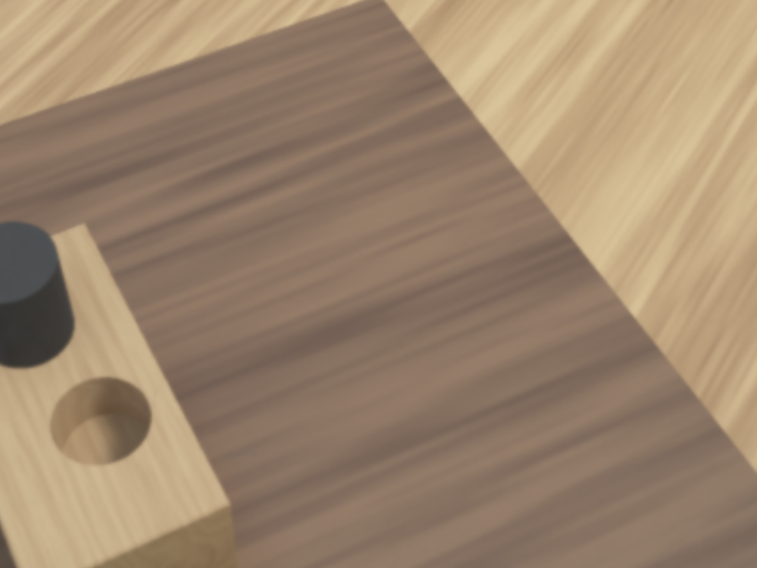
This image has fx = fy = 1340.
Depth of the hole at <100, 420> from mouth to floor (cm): 1.4
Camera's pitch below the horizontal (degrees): 53
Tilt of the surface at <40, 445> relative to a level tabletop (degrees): 0
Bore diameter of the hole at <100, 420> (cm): 2.0
